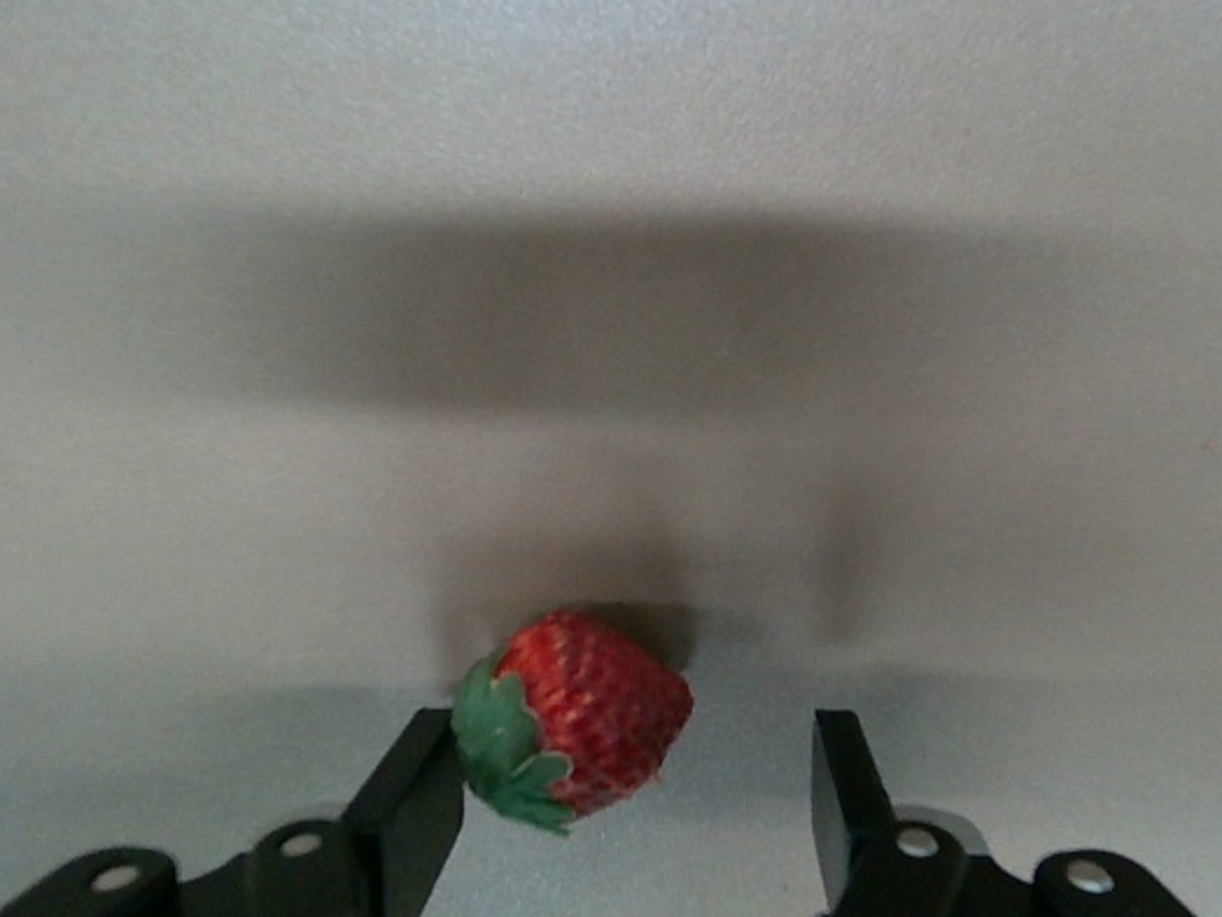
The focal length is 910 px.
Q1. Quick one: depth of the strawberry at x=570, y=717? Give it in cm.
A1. 13.4 cm.

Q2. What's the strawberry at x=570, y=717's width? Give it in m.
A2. 0.031 m.

